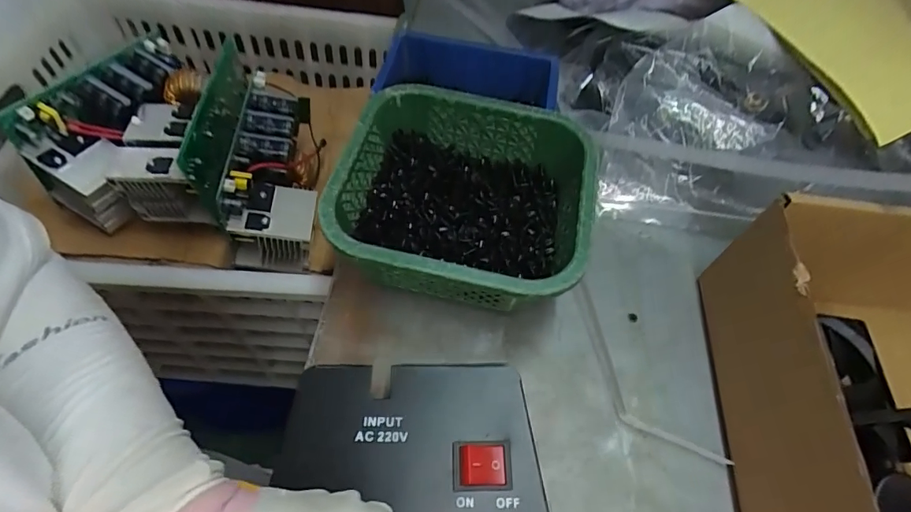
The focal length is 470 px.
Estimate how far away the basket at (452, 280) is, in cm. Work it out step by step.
Edges: (325, 186), (591, 241)
Physical size ≈ 19.7 cm
Apparent size = √((591 - 325)² + (241 - 186)²) = 272 px
Depth = focal length · physical size / apparent size = 470 · 19.7 / 272 = 34.0 cm
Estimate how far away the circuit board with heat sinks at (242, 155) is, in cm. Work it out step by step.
Edges: (260, 72), (239, 265)
Physical size ≈ 18.9 cm
Apparent size = √((260 - 239)² + (265 - 72)²) = 194 px
Depth = focal length · physical size / apparent size = 470 · 18.9 / 194 = 45.8 cm
